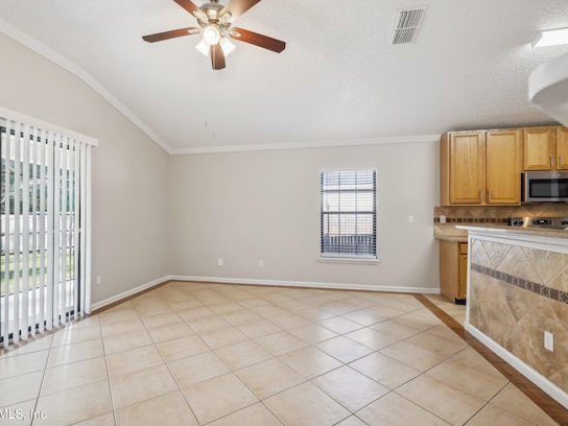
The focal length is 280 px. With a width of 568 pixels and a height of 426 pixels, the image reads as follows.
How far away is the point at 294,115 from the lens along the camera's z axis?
4.03 metres

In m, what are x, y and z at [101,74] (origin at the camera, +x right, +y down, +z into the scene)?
(-2.24, -1.69, 3.27)

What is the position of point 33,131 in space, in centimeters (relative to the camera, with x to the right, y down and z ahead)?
(-251, -82, 263)

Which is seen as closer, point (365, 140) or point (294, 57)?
point (294, 57)

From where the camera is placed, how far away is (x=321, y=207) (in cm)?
478

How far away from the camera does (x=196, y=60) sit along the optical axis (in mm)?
3003

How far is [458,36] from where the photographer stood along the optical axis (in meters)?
2.67

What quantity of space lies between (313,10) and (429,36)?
43.9 inches

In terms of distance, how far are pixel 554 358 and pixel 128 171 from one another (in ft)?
16.1

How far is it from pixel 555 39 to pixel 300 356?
3639mm

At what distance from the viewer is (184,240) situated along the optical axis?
5148 mm

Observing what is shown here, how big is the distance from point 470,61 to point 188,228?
4.65 meters

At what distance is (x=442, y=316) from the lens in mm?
3533

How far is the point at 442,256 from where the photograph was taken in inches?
174

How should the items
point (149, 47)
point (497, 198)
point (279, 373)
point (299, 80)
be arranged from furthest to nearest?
point (497, 198), point (299, 80), point (149, 47), point (279, 373)

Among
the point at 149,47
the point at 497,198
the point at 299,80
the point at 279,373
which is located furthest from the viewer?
the point at 497,198

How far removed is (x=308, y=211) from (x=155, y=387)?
3.36 m

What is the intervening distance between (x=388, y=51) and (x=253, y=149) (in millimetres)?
2636

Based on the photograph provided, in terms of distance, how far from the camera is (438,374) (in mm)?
2297

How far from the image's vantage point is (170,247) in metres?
5.16

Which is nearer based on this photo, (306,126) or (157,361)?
(157,361)

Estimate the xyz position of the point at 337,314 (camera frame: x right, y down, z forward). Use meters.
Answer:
(0.65, 1.26, 3.54)

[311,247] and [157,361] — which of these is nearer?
[157,361]
